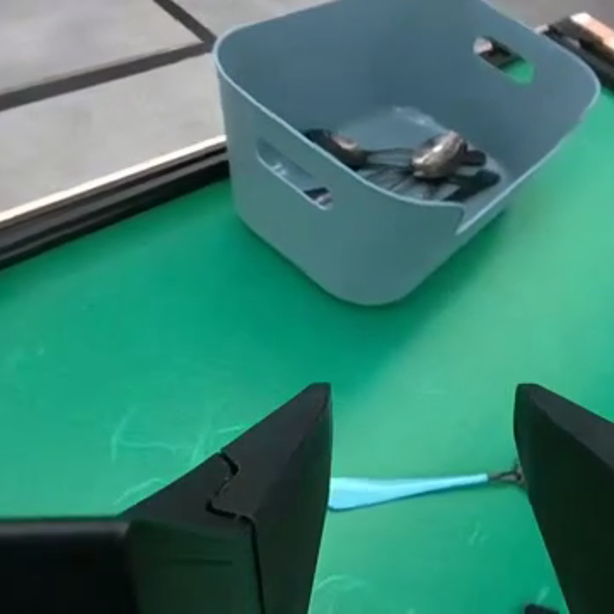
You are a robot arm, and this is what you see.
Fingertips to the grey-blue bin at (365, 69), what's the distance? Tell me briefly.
Right now, the grey-blue bin at (365, 69) is 0.421 metres from the gripper tips.
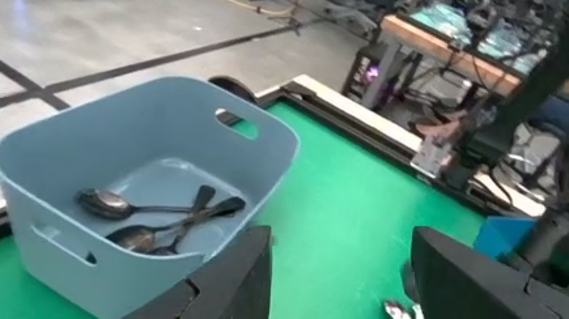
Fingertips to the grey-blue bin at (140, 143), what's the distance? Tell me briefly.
Right now, the grey-blue bin at (140, 143) is 0.442 metres from the gripper tips.
